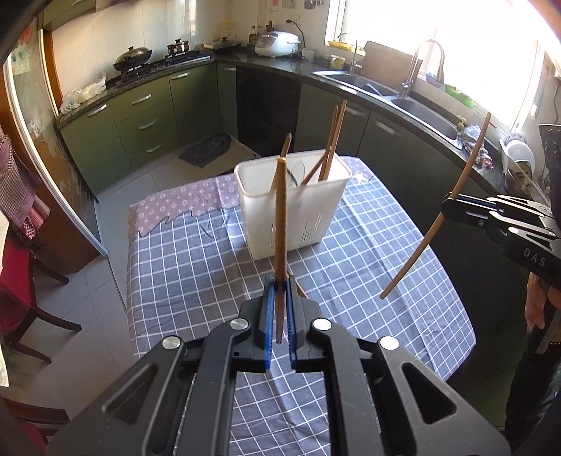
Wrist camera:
Where along the depth axis is the rice cooker at (277, 44), counting from the camera? around 108.1 centimeters
Any idea how far the table at (406, 282) is from pixel (167, 200)? around 51.9 centimeters
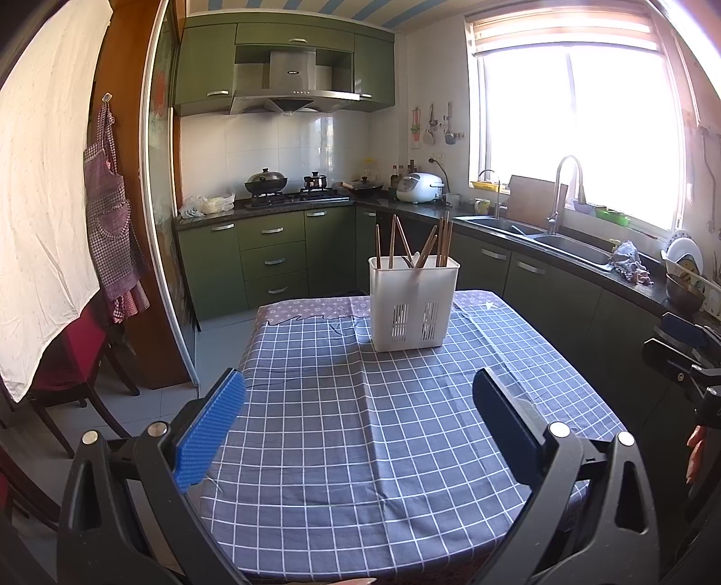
Where along the depth axis is the blue checked cloth at (383, 432), counting from the camera? around 32.7 centimeters
Any idea how far the blue checked cloth at (383, 432) is from the white slotted utensil holder at (412, 308)? around 20.5 centimeters
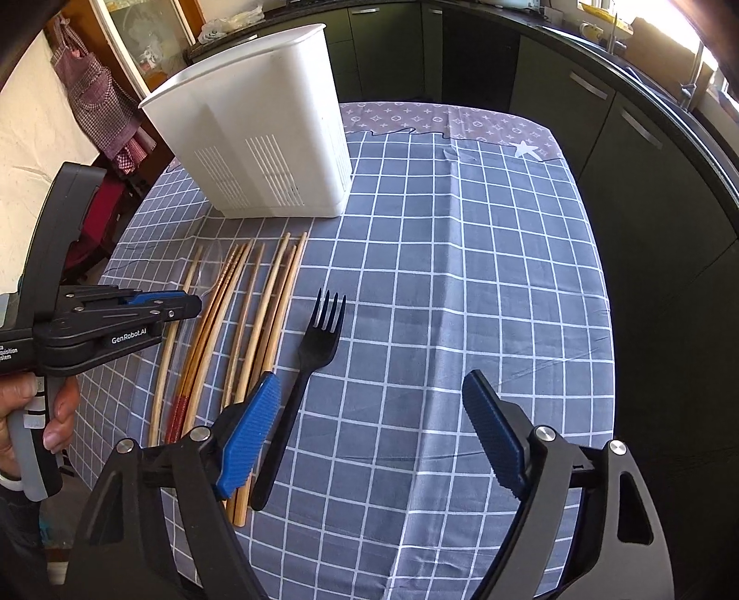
Where along the depth axis is the worktop at (462, 300), counting from the camera? around 19.5 centimeters
Any idea how far pixel (445, 164) is from the worktop at (462, 300)? around 15.0 centimeters
